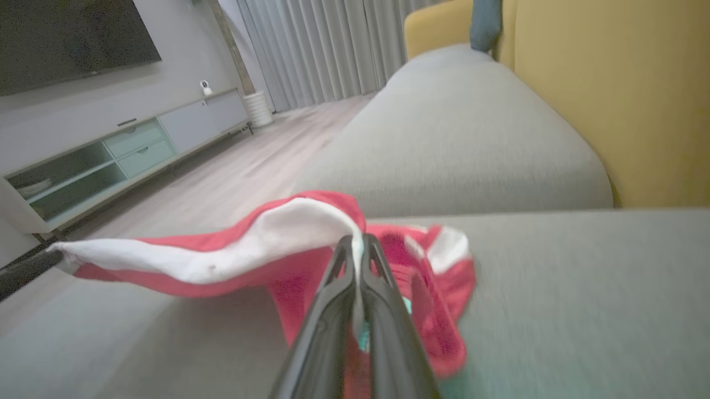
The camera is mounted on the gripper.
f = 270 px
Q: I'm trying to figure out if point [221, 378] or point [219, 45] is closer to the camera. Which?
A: Point [221, 378]
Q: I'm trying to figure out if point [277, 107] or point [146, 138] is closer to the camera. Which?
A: Point [146, 138]
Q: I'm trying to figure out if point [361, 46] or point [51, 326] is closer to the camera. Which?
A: Point [51, 326]
